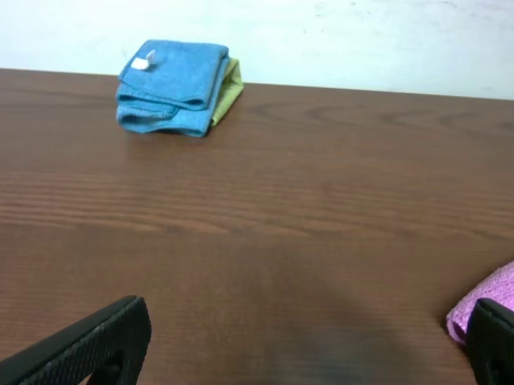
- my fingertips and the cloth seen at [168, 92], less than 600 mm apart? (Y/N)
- Y
